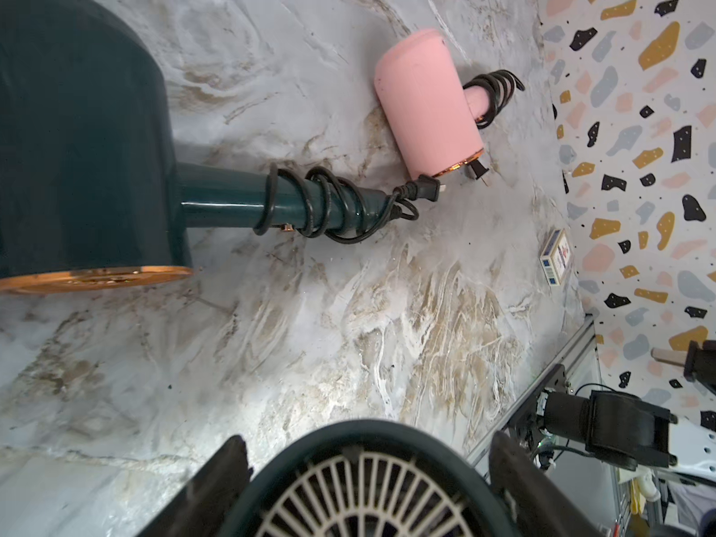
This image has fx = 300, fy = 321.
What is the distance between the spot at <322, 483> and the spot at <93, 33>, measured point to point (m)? 0.187
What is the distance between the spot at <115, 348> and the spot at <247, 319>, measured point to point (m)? 0.076
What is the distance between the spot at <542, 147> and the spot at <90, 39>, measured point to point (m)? 0.637
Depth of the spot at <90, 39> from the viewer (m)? 0.134
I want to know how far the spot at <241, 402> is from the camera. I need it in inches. 8.6
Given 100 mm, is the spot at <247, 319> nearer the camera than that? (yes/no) no
